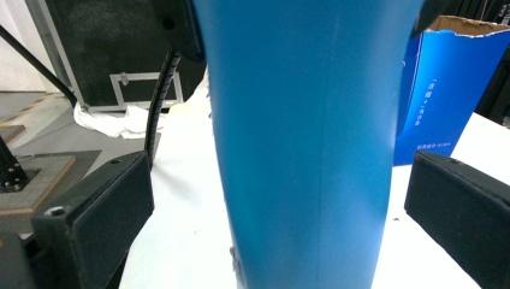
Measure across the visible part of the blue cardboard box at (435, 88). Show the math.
True span ≈ 19.0 cm
Edges: (397, 164), (470, 21)
Apparent span = √((470 − 397)² + (164 − 21)²) = 161 px
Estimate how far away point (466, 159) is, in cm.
34.6
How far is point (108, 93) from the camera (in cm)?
191.8
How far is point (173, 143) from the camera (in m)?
0.393
